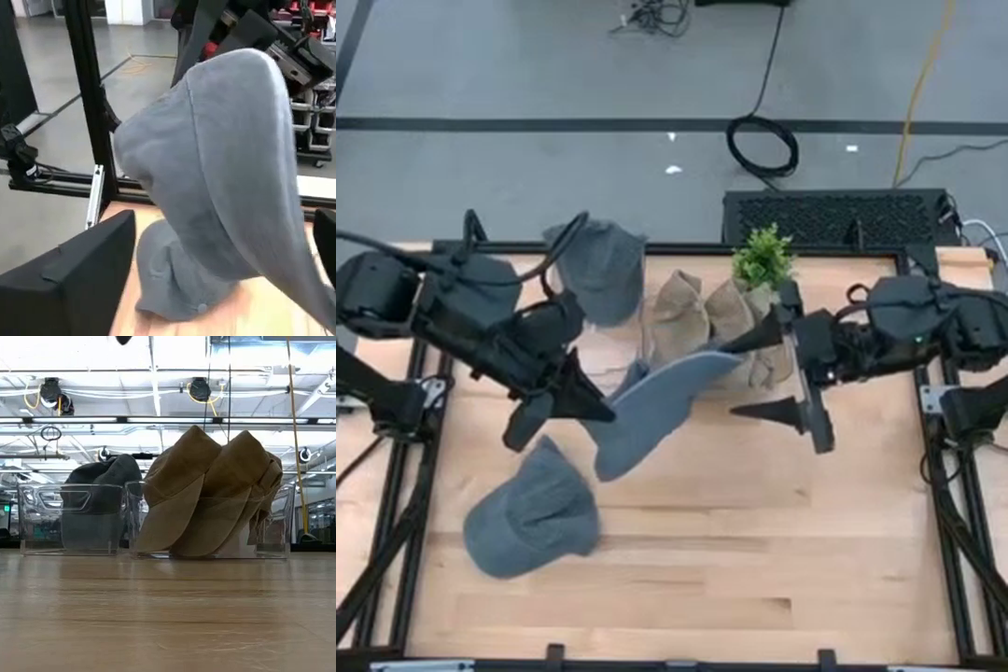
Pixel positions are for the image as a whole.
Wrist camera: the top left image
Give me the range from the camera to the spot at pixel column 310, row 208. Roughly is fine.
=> Around 27 in.
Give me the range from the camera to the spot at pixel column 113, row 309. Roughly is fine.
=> Around 3 in.
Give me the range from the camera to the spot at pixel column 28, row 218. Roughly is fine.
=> Around 78 in.
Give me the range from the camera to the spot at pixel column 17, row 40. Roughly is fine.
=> Around 118 in.
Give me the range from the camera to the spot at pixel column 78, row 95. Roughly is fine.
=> Around 146 in.
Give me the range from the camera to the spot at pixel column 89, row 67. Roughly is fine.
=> Around 23 in.
